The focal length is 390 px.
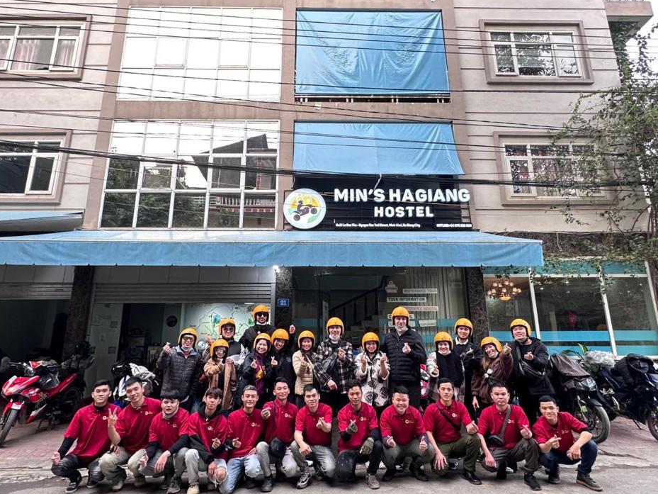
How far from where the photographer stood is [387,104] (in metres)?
10.0

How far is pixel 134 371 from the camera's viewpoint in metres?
6.43

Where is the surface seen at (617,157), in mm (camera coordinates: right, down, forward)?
(6744, -2088, 9206)

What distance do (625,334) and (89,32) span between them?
49.7ft

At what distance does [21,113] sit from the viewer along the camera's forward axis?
955 cm

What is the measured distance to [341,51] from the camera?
407 inches

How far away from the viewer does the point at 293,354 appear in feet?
18.8

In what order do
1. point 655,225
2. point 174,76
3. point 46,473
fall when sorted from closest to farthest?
point 46,473 → point 655,225 → point 174,76

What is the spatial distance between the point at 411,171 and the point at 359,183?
128cm

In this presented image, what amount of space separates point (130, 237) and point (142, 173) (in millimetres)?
2694

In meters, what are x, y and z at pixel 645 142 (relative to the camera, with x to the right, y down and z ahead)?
(6.89, -2.28, 8.57)

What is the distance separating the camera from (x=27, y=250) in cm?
672

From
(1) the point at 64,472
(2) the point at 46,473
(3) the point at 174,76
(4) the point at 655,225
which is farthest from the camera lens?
(3) the point at 174,76

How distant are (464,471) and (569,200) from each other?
23.8 feet

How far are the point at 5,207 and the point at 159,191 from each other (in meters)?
3.51

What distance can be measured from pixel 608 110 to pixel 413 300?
661cm

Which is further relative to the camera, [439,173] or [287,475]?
[439,173]

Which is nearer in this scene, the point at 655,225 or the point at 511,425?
the point at 511,425

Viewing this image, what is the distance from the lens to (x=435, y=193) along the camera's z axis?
30.3 ft

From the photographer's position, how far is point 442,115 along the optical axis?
32.7 feet

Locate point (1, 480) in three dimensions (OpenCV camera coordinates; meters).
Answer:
(-4.00, 2.86, 4.71)

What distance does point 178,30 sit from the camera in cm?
1043

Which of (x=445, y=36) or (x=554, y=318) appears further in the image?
(x=445, y=36)
